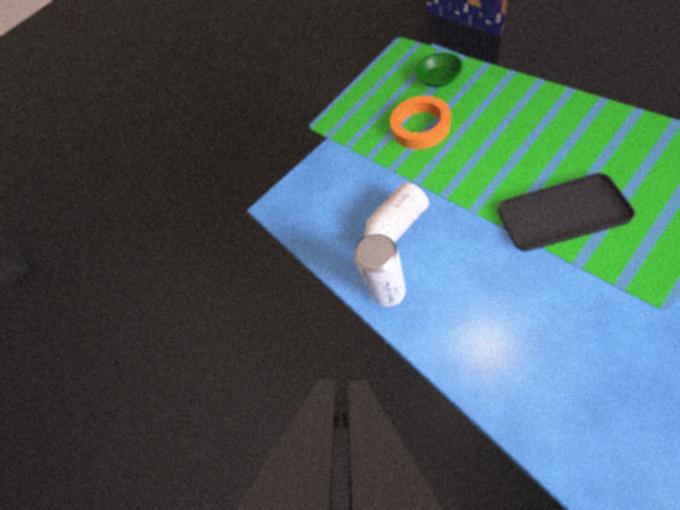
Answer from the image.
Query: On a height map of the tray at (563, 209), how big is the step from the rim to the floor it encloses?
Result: 0.009 metres
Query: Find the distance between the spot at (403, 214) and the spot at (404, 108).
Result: 0.249 metres
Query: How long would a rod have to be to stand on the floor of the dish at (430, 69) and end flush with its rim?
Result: 0.018 metres
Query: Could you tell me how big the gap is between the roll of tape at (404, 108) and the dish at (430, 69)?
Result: 0.034 metres
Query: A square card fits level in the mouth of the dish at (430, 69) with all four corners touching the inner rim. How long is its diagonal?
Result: 0.083 metres
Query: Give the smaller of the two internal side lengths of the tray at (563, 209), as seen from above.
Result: 0.083 metres
